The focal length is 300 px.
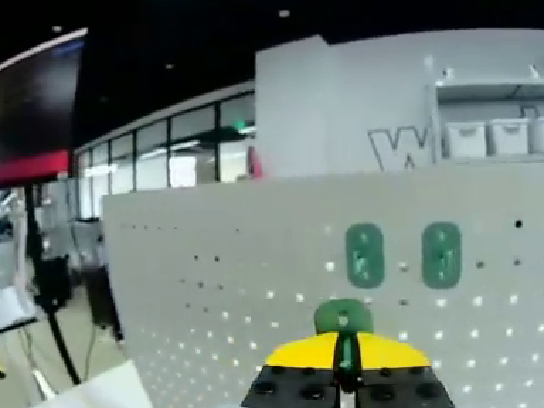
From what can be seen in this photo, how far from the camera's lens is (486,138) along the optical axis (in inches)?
63.64

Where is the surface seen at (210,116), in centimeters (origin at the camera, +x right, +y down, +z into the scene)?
(-94.5, -124.7, 423.9)

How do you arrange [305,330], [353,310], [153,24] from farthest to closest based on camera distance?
[153,24], [305,330], [353,310]

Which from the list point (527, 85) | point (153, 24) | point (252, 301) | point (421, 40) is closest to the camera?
point (252, 301)

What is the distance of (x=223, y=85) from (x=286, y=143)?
174.1 cm

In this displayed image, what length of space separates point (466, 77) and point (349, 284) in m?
2.750

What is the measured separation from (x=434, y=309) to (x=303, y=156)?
264.9cm

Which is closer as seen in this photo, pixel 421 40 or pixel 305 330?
pixel 305 330

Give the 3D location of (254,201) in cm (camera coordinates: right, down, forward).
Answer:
(-1.4, -0.2, 23.2)

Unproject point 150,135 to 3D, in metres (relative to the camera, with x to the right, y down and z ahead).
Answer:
(-2.210, -1.166, 4.970)

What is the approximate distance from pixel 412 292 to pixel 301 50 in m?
3.022

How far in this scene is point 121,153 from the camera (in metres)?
5.389

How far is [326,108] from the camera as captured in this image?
8.767ft

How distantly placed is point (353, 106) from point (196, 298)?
271.5 centimetres

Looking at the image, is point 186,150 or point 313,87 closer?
point 313,87

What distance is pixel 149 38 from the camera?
8.765 feet

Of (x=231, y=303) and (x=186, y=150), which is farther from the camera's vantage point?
(x=186, y=150)

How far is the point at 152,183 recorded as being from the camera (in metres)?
4.958

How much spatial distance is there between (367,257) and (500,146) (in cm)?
199.3

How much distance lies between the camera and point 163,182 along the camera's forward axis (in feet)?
15.738

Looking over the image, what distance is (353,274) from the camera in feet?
0.645

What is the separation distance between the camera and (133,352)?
0.366 metres

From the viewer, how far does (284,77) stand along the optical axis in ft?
9.289
